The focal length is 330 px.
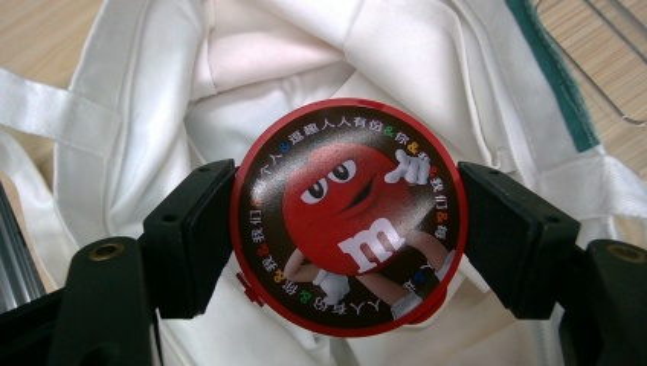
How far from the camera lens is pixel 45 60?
0.27 meters

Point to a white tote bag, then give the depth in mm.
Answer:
(252, 69), 217 mm

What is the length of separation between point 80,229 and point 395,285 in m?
0.15

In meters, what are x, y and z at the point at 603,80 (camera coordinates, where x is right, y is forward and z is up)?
(0.186, 0.218, 0.069)

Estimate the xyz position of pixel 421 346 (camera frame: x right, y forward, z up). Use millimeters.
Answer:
(56, 188, -93)

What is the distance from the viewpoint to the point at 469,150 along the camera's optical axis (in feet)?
0.65

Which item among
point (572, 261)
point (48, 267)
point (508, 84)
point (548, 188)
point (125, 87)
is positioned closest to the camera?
point (572, 261)

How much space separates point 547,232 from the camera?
65 mm

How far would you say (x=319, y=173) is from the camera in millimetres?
80

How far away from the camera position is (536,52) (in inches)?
5.62

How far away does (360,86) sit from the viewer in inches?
8.86

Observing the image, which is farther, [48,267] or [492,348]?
[48,267]

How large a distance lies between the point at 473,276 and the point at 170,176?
6.96 inches

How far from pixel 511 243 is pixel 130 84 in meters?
0.20

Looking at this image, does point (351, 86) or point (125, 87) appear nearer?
point (125, 87)

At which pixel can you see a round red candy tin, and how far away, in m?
(347,217), 0.079 m

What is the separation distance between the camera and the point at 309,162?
0.265 ft

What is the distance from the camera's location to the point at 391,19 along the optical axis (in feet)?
0.63

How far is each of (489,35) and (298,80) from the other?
0.12 metres
